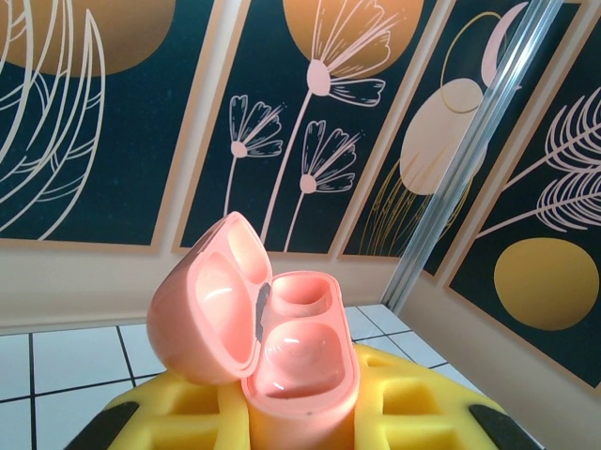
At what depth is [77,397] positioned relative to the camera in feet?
1.32

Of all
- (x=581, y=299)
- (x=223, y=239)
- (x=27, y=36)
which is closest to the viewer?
(x=223, y=239)

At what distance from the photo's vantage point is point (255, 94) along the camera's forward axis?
51.0 centimetres

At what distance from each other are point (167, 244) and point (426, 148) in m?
0.54

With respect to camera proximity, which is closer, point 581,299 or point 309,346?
point 309,346

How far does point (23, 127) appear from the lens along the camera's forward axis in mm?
388

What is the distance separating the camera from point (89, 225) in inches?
18.54

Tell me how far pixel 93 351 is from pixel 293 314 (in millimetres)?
476

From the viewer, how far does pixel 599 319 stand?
63.7 centimetres

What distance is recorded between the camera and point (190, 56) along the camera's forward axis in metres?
0.44

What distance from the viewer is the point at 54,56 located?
375 mm

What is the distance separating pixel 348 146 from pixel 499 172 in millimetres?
366

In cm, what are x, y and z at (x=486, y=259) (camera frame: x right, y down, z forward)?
(40.4, 6.9, 79.2)

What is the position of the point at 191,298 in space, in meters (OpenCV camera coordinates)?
(-0.018, 0.012, 0.063)

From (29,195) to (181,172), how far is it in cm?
17.5

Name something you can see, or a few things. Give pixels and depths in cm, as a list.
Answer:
- coral-pink charging case (300, 375): 7.2 cm

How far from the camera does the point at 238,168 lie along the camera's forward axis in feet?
1.80

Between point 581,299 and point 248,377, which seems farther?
point 581,299
